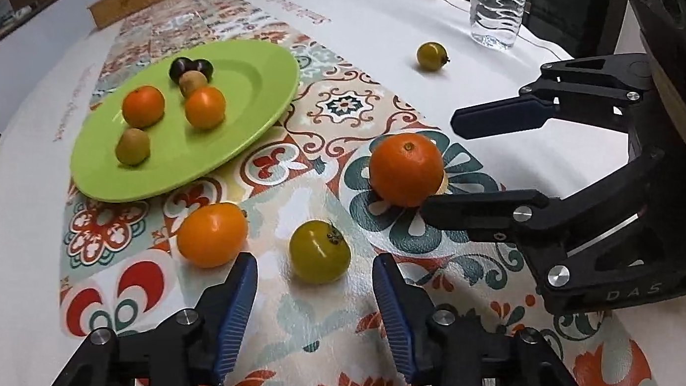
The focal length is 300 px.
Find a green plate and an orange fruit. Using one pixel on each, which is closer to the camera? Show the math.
Green plate: at (256, 75), depth ≈ 25.5 cm
Orange fruit: at (407, 164), depth ≈ 14.0 cm
Depths: 14.0 < 25.5
Closer: orange fruit
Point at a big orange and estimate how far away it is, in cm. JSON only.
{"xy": [143, 104], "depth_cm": 22.0}
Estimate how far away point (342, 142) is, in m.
0.200
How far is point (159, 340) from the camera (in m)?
0.065
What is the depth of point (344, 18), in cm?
36.1
